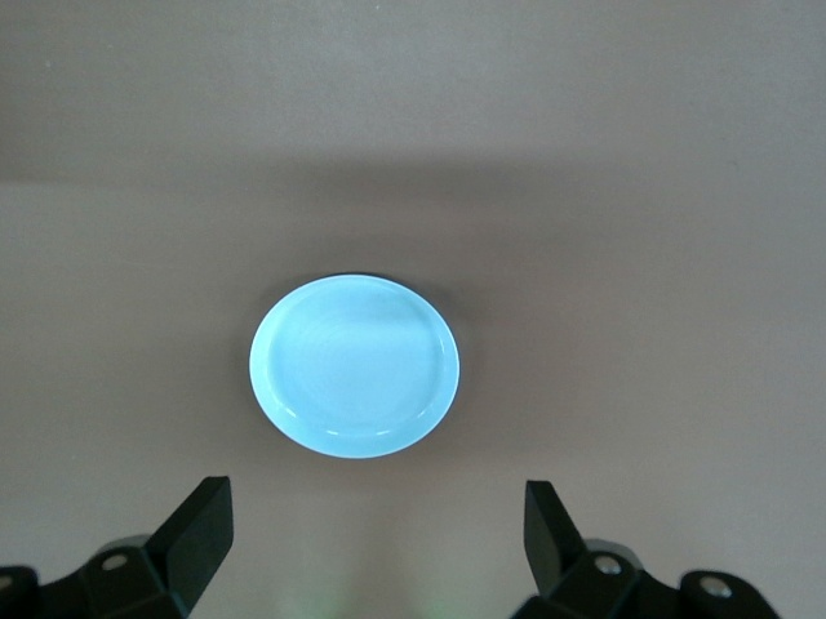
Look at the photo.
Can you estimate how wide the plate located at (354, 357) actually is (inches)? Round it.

~7 in

